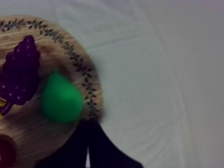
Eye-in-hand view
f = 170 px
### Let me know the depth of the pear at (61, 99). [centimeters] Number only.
23.5

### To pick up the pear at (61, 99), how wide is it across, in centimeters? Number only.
6.2

